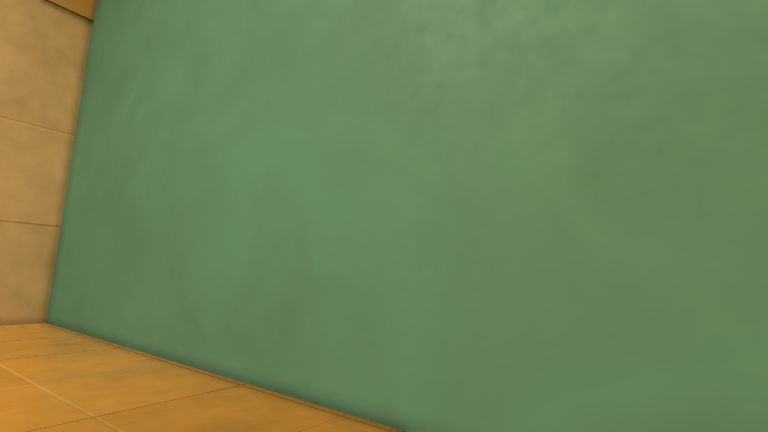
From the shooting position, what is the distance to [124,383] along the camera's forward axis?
1057 mm

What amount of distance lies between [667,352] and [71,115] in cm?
251.9

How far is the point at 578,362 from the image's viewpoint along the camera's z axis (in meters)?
0.674

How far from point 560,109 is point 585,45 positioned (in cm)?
11.7

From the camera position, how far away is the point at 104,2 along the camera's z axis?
2.102 meters

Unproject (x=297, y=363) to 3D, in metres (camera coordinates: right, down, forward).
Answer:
(-0.209, 0.356, 1.020)

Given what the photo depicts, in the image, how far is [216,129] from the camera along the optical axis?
53.75 inches

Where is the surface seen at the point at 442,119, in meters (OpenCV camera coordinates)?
(0.122, -0.201, 0.882)

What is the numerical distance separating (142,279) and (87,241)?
535 millimetres

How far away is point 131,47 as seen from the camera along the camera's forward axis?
6.032 ft

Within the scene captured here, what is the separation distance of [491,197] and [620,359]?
13.19 inches

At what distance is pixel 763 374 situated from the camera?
54.9 cm

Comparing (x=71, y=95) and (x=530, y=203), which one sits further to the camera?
(x=71, y=95)

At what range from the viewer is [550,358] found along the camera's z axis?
0.698 metres

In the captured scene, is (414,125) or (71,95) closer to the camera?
(414,125)

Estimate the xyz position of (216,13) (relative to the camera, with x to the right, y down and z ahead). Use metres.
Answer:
(-0.581, -0.703, 1.467)

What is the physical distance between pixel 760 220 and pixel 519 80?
428 millimetres

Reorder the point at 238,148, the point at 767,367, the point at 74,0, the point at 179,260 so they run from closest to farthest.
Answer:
the point at 767,367, the point at 238,148, the point at 179,260, the point at 74,0

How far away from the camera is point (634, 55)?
690mm

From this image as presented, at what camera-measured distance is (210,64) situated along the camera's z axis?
1.443 metres

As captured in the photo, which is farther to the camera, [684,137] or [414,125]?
[414,125]

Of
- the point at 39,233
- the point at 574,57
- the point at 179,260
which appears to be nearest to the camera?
the point at 574,57

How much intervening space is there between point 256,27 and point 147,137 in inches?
26.34
